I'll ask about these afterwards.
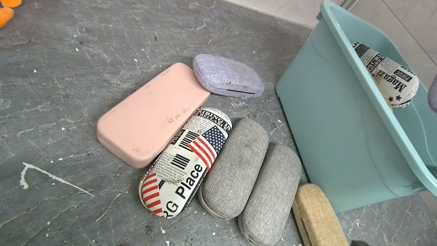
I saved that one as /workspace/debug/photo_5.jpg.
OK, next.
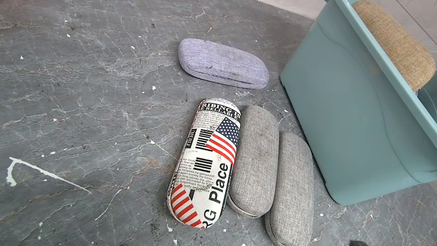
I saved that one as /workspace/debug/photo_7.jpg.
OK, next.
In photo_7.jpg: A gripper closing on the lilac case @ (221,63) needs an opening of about 61 mm.
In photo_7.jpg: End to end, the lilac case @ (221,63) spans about 156 mm.
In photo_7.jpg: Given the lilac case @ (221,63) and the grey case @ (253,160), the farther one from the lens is the lilac case.
